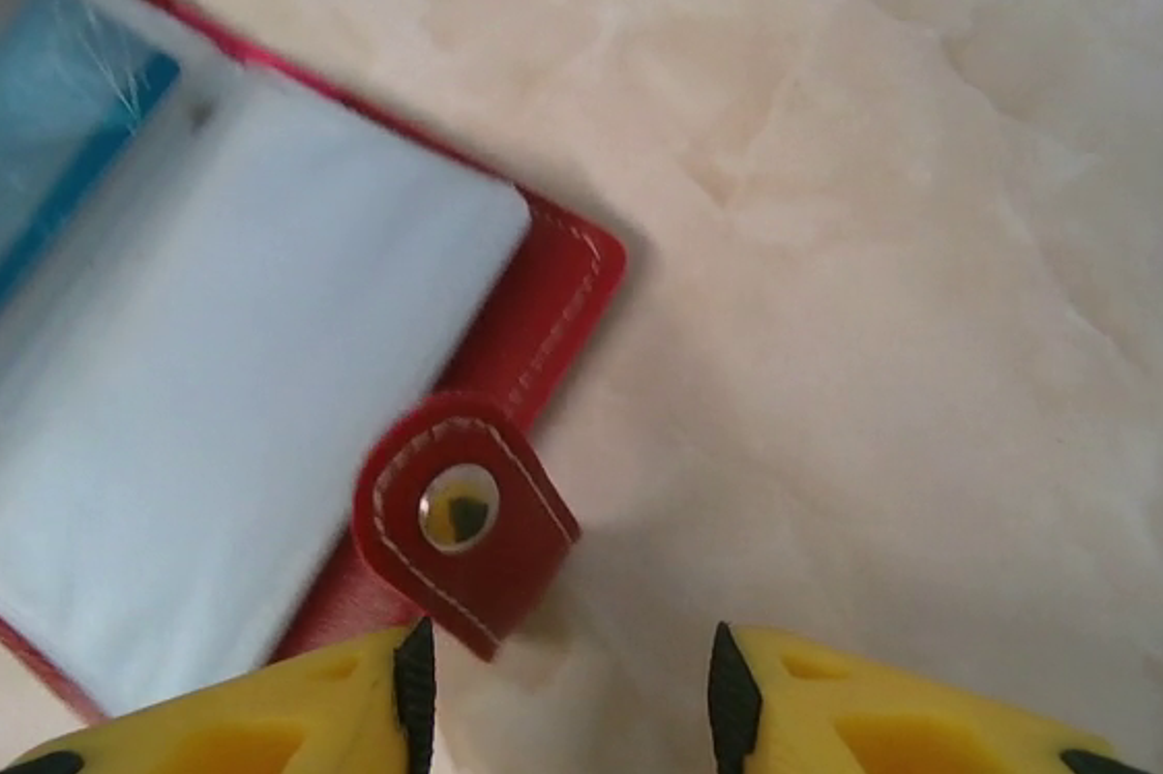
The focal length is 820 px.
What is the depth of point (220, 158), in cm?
13.5
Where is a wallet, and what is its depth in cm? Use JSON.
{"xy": [220, 311], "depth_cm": 12.7}
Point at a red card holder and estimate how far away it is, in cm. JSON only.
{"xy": [563, 263], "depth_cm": 13.0}
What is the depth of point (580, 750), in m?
0.116
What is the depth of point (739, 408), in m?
0.123
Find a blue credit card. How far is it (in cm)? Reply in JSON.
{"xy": [32, 87], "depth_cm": 14.1}
